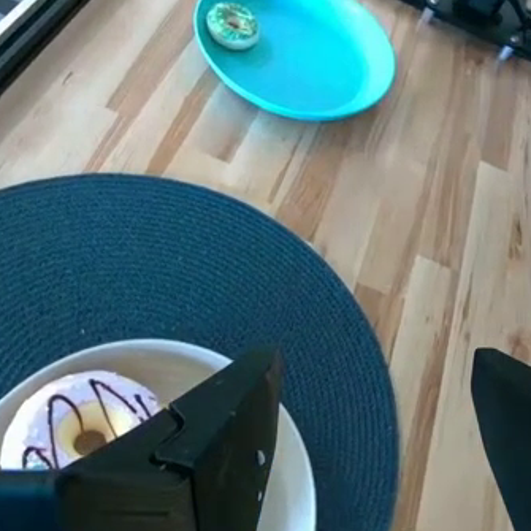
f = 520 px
distance, fingertips to the donut @ <89, 406>: 246 millimetres
